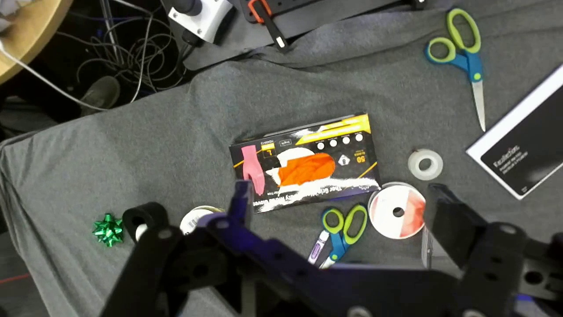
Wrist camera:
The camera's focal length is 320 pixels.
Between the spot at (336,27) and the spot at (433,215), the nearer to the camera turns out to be the spot at (433,215).
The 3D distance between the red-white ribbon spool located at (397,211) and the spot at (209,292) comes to forty-three centimetres.
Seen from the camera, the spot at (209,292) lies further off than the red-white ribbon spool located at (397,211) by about eleven centimetres.
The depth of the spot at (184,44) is fifty-nine centimetres.
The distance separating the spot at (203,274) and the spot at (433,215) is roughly eleven centimetres.
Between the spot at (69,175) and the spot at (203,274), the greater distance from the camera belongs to the spot at (69,175).
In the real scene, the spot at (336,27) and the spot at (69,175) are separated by sixty-two centimetres, point to point.
